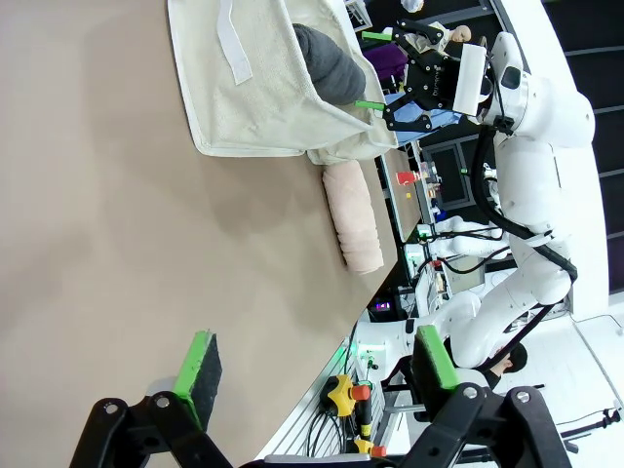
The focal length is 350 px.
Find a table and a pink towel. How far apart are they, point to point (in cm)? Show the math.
Table: at (97, 243), depth ≈ 22.4 cm
Pink towel: at (353, 220), depth ≈ 64.3 cm
Difference across the image ≈ 23.5 cm
Depth difference = 64.3 − 22.4 = 41.9 cm
Distance = √(difference across the image² + depth difference²) = √(23.5² + 41.9²) = 48.0 cm
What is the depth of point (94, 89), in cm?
23.3
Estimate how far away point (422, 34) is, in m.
0.40
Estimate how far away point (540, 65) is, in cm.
321.9
